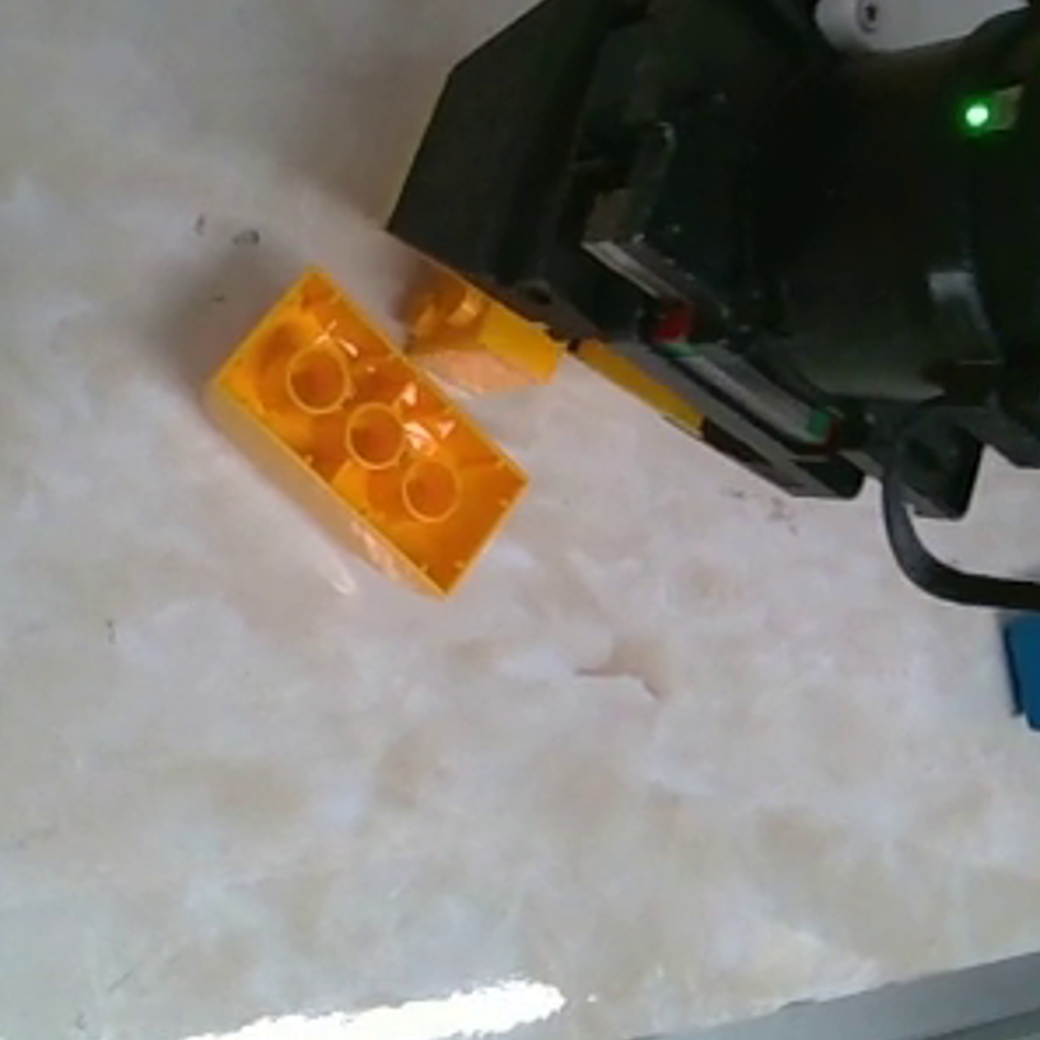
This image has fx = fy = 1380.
The camera's distance to the larger orange brick at <365, 432> comes out to 27 cm.
Width-wise, the larger orange brick at <365, 432> comes in at 3 cm.
End to end, the larger orange brick at <365, 432> spans about 6 cm.
